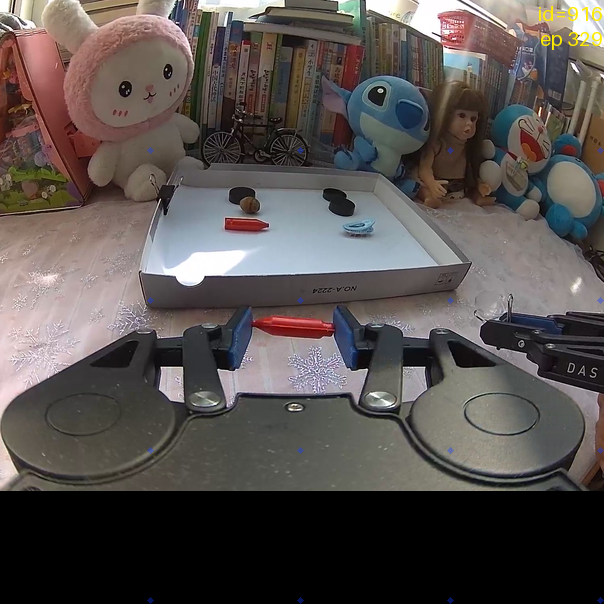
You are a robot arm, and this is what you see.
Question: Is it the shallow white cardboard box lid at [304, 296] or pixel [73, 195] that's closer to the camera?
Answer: The shallow white cardboard box lid at [304, 296] sits closer.

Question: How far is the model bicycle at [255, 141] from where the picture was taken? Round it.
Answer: About 48 centimeters from the camera.

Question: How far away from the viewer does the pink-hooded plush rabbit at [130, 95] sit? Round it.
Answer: The pink-hooded plush rabbit at [130, 95] sits about 25 centimeters away.

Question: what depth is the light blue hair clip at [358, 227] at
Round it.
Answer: Depth: 33 centimeters.

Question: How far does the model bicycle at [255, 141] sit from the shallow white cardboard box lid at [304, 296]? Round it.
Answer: approx 34 centimeters

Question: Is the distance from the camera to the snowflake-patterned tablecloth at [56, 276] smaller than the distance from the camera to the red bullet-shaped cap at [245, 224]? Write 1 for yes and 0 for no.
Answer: 1

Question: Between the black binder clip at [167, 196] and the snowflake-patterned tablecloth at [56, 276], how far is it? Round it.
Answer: Just about 14 centimeters.

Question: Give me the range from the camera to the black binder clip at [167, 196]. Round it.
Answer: Close to 28 centimeters.

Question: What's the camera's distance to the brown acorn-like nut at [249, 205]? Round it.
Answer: The brown acorn-like nut at [249, 205] sits about 33 centimeters away.

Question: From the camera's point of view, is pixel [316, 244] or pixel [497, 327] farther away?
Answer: That would be pixel [316, 244].

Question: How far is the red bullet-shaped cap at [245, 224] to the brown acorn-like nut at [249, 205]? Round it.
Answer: I'd say 3 centimeters.

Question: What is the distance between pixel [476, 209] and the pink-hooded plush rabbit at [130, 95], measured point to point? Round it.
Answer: That's roughly 56 centimeters.

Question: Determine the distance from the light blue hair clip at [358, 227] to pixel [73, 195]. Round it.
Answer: They're about 36 centimeters apart.

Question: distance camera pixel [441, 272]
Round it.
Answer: Somewhere near 26 centimeters.

